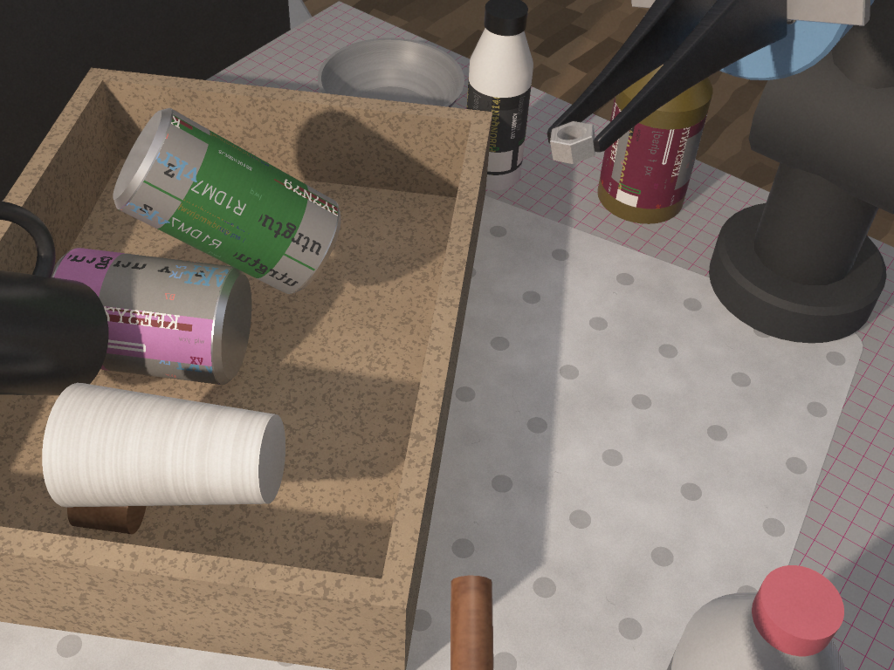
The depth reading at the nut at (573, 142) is 31 centimetres.
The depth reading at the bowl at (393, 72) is 90 centimetres.
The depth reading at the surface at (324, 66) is 86 centimetres.
